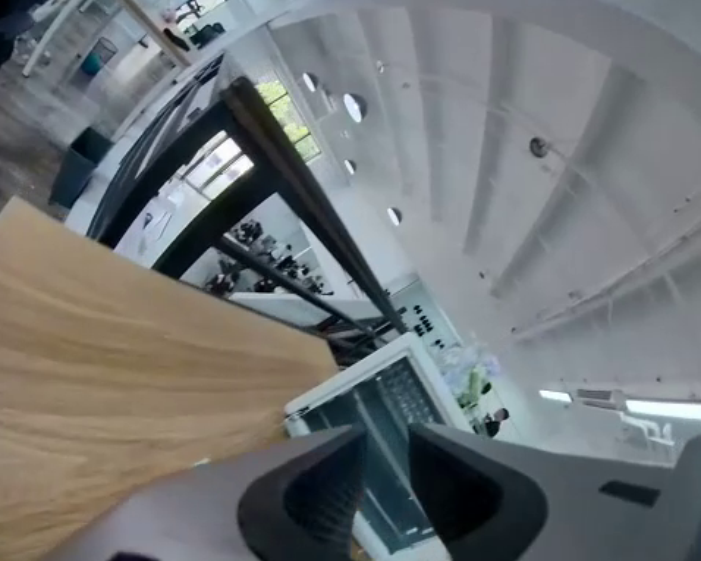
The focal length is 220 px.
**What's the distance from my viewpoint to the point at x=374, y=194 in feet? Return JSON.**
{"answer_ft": 23.9}

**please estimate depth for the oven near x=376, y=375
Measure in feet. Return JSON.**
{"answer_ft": 1.0}

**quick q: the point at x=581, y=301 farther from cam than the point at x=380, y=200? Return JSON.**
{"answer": false}

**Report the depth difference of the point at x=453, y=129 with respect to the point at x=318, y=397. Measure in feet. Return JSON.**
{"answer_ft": 11.0}

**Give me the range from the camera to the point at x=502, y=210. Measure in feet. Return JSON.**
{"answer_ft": 11.9}

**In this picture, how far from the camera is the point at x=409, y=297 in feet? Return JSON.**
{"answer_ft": 22.3}

